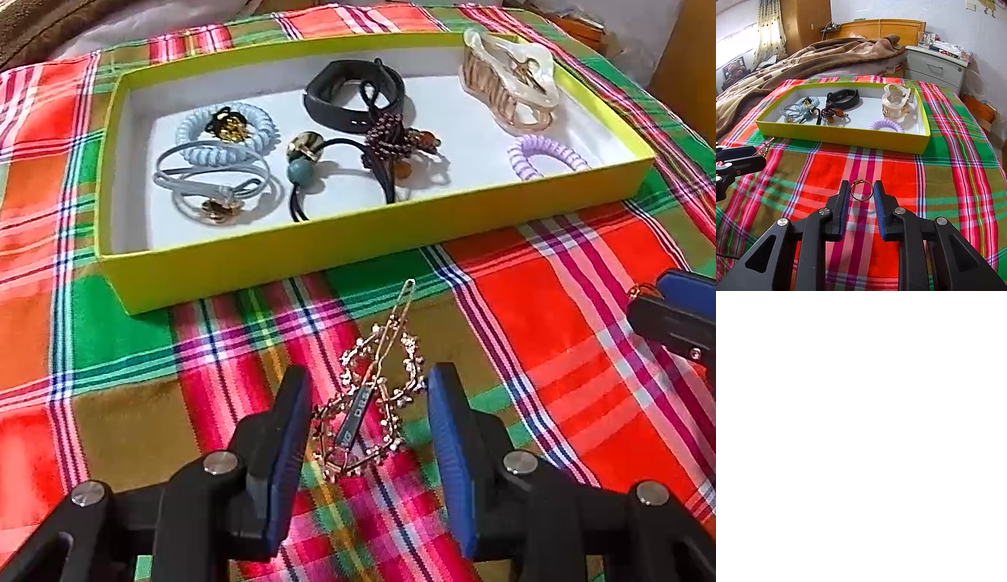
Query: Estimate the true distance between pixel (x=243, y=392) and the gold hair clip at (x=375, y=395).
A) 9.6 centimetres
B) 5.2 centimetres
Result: B
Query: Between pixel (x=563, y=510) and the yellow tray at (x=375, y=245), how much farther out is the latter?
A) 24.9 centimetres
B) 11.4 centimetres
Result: B
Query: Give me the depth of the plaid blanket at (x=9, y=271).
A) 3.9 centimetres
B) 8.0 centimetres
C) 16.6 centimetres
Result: C
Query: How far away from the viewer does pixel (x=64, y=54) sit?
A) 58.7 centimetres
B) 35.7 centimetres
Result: B
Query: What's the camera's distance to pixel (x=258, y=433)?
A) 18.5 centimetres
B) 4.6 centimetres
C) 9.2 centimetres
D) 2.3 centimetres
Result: C
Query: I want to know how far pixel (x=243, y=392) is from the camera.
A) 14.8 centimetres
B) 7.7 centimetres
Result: A
